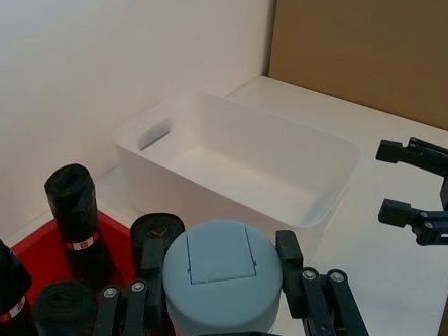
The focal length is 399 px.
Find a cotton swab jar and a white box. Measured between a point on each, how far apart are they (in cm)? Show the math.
Cotton swab jar: at (218, 279), depth: about 16.6 cm
White box: at (238, 157), depth: about 66.2 cm
Offset across the image: about 5.1 cm
Depth offset = 66.2 - 16.6 = 49.6 cm
Total distance = sqrt(offset across the image^2 + depth offset^2) = sqrt(5.1^2 + 49.6^2) = 49.9 cm
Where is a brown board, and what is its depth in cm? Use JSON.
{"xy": [404, 16], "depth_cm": 74.4}
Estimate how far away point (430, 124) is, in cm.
79.4
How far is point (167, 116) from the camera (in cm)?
62.7
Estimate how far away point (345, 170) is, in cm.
55.3
